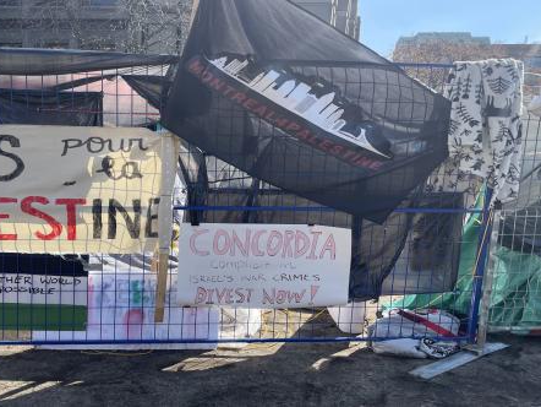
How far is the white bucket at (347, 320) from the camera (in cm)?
523.2
